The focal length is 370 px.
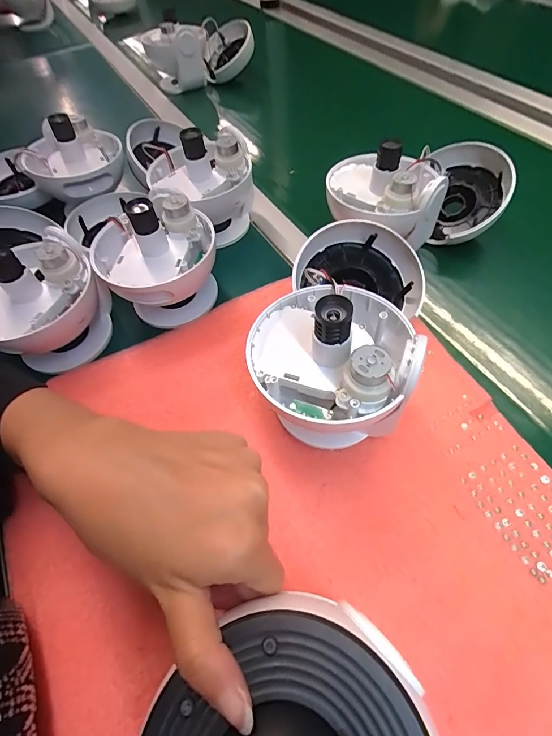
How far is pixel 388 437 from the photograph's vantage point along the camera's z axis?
0.299 metres

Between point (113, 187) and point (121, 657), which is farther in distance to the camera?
point (113, 187)

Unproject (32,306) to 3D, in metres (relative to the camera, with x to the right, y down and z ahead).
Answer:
(-0.220, -0.055, 0.334)

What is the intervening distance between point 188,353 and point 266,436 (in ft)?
0.402

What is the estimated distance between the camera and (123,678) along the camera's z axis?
22.7cm

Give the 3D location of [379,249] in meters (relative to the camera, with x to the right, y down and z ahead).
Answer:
(0.099, -0.114, 0.357)

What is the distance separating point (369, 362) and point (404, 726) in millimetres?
159

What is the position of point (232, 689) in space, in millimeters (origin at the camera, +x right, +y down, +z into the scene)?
(-15, 112, 129)

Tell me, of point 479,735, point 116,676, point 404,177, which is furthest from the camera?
point 404,177

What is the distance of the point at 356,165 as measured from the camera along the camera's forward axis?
424 mm

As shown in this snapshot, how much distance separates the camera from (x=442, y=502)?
273mm

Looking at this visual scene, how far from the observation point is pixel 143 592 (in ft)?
0.833

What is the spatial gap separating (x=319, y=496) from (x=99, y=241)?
0.316 meters

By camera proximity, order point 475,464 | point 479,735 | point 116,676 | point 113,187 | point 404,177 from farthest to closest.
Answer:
point 113,187
point 404,177
point 475,464
point 116,676
point 479,735

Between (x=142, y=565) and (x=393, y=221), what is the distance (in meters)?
0.353

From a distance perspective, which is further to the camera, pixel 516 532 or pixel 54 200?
pixel 54 200

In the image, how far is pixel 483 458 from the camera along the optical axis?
0.288 meters

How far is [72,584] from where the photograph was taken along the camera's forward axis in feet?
0.850

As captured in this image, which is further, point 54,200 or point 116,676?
point 54,200

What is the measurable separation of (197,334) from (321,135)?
1137 mm

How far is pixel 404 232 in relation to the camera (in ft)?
1.237

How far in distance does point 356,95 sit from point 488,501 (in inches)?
51.31

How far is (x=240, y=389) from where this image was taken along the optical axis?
33.7 cm
